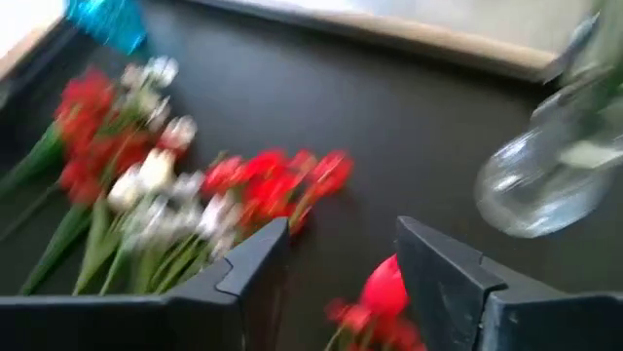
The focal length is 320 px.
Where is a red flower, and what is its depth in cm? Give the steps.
Position in the image: (329, 175)
Endpoints: (319, 162), (342, 186)
Size in pixels = √((342 - 319)² + (186 - 162)²) = 33 px
Real size ≈ 3.3 cm
Distance = focal length × real size / size in pixels = 320 × 3.3 / 33 = 32.0 cm
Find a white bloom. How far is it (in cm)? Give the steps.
Position in the image: (157, 169)
Endpoints: (140, 169), (172, 172)
Size in pixels = √((172 - 140)² + (172 - 169)²) = 32 px
Real size ≈ 3.5 cm
Distance = focal length × real size / size in pixels = 320 × 3.5 / 32 = 35.0 cm
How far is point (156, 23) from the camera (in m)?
0.533
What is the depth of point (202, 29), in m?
0.494
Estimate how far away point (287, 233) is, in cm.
9.8
